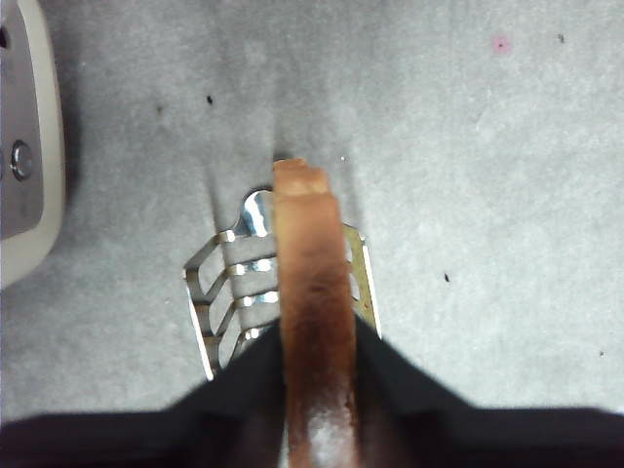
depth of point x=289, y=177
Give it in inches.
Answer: 4.7 in
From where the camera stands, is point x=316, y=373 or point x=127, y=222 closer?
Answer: Point x=316, y=373
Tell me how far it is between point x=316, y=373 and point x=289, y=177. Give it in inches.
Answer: 2.0 in
